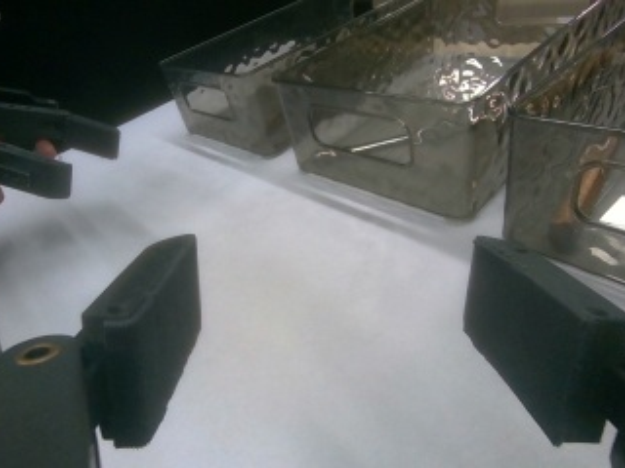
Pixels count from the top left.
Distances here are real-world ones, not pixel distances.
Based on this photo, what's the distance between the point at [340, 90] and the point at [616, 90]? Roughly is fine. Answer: 18 centimetres
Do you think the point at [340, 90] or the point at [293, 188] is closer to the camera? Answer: the point at [340, 90]
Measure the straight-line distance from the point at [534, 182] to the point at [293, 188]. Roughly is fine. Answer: 17 centimetres
